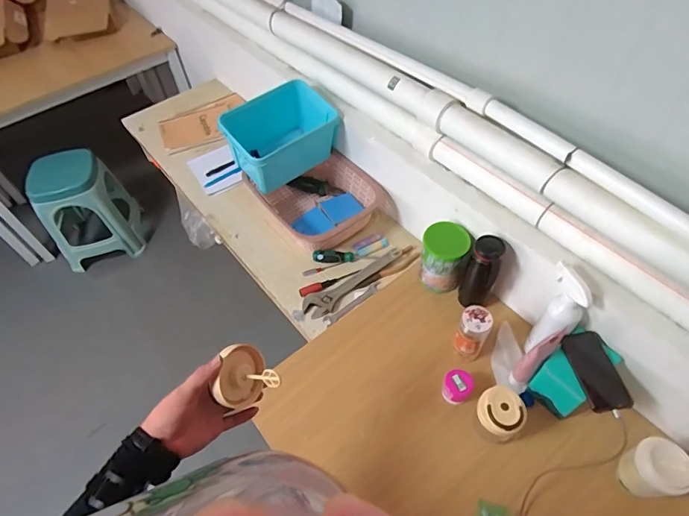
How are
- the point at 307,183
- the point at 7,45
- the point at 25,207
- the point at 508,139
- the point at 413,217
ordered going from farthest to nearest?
the point at 25,207 > the point at 7,45 > the point at 307,183 > the point at 413,217 > the point at 508,139

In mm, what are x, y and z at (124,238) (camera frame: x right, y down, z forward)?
(-1013, -91, 1993)

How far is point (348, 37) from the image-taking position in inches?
42.55

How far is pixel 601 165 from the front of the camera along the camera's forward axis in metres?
0.745

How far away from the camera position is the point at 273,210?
120.2 centimetres

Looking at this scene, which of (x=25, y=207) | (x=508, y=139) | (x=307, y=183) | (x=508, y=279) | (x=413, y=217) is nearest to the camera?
(x=508, y=139)

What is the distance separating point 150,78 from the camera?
6.285 feet

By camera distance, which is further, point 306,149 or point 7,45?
point 7,45

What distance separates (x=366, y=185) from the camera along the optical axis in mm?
1206

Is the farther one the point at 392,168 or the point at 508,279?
the point at 392,168

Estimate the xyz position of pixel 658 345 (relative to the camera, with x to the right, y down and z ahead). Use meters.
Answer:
(0.540, 0.151, 0.744)

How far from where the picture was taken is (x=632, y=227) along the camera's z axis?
698 mm

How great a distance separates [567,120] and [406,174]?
1.268ft

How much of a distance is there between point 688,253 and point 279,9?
1.152 m

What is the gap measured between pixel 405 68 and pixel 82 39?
159.9 centimetres

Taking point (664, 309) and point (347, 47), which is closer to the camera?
point (664, 309)

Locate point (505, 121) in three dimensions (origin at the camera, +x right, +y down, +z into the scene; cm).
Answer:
(31.3, -26.4, 83.8)

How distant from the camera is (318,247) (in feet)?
3.668

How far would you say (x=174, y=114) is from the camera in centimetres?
155.7

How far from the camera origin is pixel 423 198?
41.14 inches

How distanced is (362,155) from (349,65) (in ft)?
0.741

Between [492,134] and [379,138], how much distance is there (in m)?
0.318

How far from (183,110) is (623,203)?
141.4 cm
